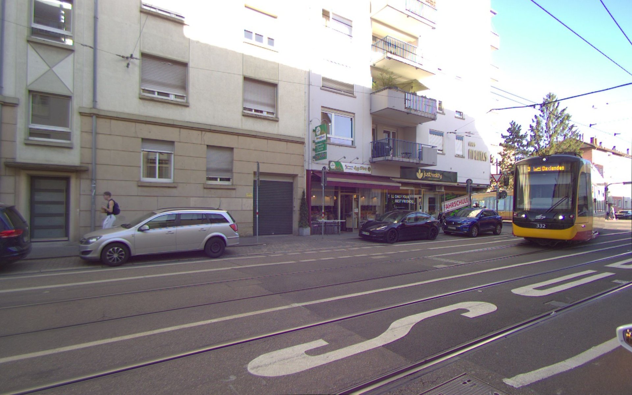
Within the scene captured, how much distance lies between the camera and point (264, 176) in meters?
15.8

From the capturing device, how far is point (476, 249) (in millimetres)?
10788

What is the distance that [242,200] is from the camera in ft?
48.8

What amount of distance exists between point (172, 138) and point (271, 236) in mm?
5677

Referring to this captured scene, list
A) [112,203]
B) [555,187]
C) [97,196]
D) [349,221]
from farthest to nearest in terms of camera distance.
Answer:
[349,221], [555,187], [97,196], [112,203]

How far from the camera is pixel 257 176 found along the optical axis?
51.2 ft

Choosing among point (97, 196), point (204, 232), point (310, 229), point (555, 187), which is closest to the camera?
point (204, 232)

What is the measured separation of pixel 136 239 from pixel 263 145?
7651 millimetres

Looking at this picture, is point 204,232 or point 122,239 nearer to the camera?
point 122,239

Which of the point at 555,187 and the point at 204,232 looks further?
the point at 555,187

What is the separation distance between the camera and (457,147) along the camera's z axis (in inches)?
950

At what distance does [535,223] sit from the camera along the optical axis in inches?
479

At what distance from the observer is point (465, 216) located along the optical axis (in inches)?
705

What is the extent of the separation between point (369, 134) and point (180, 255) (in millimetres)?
15017

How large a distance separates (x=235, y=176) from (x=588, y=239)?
51.6 feet

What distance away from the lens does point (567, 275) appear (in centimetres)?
695

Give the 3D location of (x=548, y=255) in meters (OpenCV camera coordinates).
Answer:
(6.83, 1.58, 9.64)

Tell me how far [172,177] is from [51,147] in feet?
12.9

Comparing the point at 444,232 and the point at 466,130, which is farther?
the point at 466,130

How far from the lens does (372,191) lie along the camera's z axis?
802 inches

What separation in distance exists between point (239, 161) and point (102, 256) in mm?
7204

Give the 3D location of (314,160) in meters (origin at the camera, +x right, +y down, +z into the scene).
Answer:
(-0.20, -2.01, 17.04)

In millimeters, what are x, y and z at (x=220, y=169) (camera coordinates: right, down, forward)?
(-4389, -1314, 14469)
